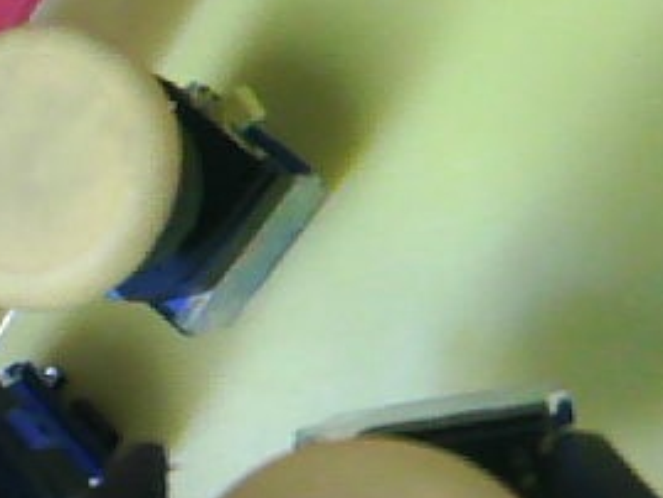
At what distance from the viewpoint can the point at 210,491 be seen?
232mm

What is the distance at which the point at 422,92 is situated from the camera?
22.7 cm

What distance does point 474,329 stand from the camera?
22.2 centimetres

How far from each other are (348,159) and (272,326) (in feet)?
0.12

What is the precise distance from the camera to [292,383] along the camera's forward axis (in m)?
0.23

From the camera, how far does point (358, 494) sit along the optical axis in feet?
0.32

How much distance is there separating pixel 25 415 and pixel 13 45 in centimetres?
7.4

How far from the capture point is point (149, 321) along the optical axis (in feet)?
0.78

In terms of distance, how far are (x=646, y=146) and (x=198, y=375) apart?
0.09 m

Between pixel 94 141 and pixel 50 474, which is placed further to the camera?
pixel 50 474

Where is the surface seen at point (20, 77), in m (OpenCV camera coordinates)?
(-0.042, -0.023, 0.164)

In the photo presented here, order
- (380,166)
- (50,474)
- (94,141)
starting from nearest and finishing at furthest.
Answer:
(94,141), (50,474), (380,166)

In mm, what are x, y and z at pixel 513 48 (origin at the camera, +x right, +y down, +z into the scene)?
(34, -37, 224)

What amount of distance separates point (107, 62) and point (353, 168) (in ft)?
0.25

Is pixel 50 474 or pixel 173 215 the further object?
pixel 50 474

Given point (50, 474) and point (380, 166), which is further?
point (380, 166)

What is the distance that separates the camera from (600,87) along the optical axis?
219mm

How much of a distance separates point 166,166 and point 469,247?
7.9 centimetres

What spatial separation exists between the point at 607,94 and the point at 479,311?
0.05 meters

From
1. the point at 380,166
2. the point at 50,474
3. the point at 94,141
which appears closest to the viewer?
the point at 94,141

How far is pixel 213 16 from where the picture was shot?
0.24 metres

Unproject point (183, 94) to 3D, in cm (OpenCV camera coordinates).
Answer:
(-2.4, -2.5, 19.9)

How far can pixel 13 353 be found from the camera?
0.801 ft
